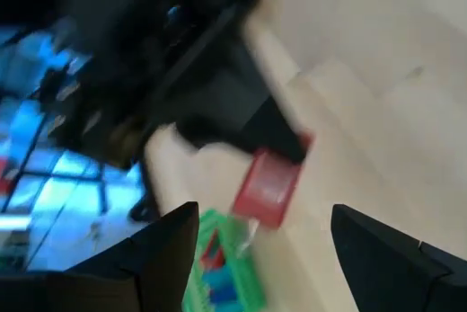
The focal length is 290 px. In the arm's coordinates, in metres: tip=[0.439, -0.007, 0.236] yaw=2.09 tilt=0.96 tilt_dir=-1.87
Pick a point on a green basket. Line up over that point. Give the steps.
Green basket: pixel (197, 308)
Going straight down, the gripper lands at: (427, 236)
Error right in the image: about -0.295 m
Error up in the image: about -0.091 m
Image right, in the arm's axes = (cos(yaw), sin(yaw)) = (cos(2.09), sin(2.09)) = (-0.496, 0.868)
Image up, in the arm's axes = (-sin(yaw), cos(yaw)) = (-0.868, -0.496)
Move = error right * image right + error up * image up = -0.295 * (-0.496, 0.868) + (-0.091) * (-0.868, -0.496) = (0.225, -0.211) m
Goal = tip + move = (0.439, -0.007) + (0.225, -0.211) = (0.664, -0.218) m
Length of the move = sqrt(0.225^2 + (-0.211)^2) = 0.308 m
Lined up before moving (within 0.02 m)? 0.308 >= 0.02, so no
